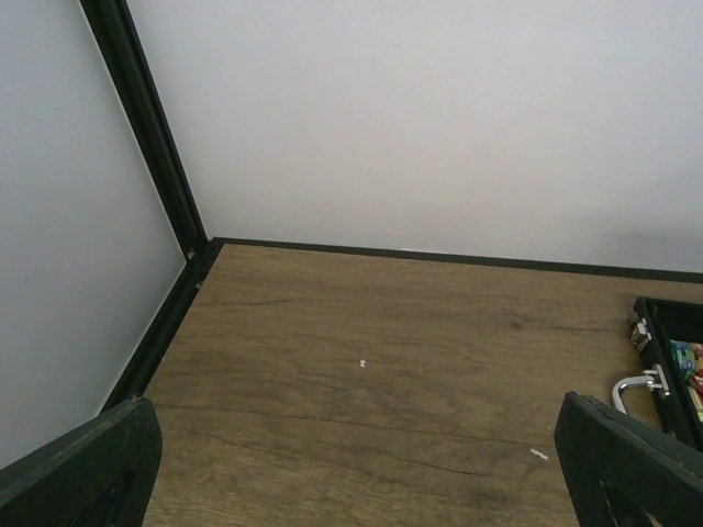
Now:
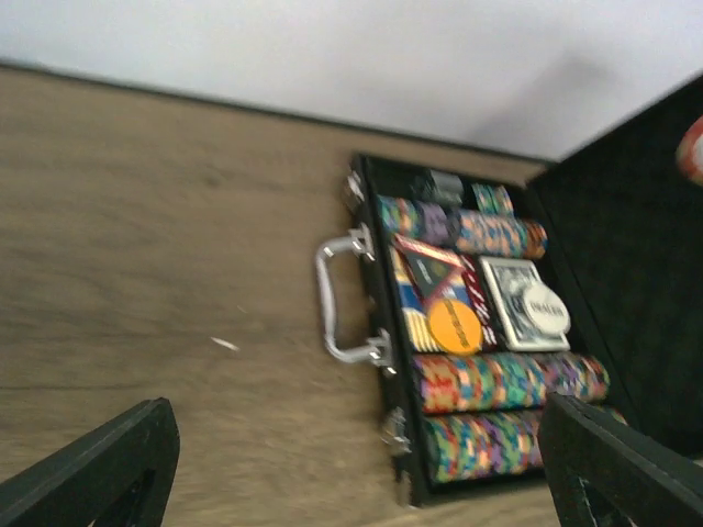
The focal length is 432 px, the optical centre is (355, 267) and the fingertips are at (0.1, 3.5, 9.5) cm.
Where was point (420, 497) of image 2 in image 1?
out of view
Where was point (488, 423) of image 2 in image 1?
out of view
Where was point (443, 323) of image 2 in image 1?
out of view
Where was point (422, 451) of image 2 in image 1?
out of view
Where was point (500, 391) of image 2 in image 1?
out of view
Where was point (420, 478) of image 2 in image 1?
out of view
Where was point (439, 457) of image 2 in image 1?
out of view
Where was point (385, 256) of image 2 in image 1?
[684, 396]
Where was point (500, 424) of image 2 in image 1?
out of view
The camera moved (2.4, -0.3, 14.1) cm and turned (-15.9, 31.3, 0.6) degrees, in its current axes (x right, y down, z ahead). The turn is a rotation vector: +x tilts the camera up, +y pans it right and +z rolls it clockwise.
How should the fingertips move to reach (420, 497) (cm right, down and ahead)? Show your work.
In image 1: out of view, so can't triangulate
Estimated depth ≈ 26.0 cm
Right of the camera ≈ 3.9 cm
Down from the camera ≈ 14.0 cm
Offset = (right, down, depth) - fingertips = (3.9, 14.0, 26.0) - (0.1, 3.5, 9.5) = (3.8, 10.5, 16.5) cm
If I closed now, would that point be between the fingertips? no
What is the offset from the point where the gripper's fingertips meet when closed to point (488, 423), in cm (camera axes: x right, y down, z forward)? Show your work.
In image 1: out of view, so can't triangulate
Estimated depth ≈ 29.2 cm
Right of the camera = (x - centre x) · depth / focal length = (488 - 355) · 29.2 / 432 = 9.0 cm
Down from the camera = (y - centre y) · depth / focal length = (423 - 267) · 29.2 / 432 = 10.5 cm
Offset = (right, down, depth) - fingertips = (9.0, 10.5, 29.2) - (0.1, 3.5, 9.5) = (8.9, 7.0, 19.7) cm
If I closed now, would that point be between the fingertips? no
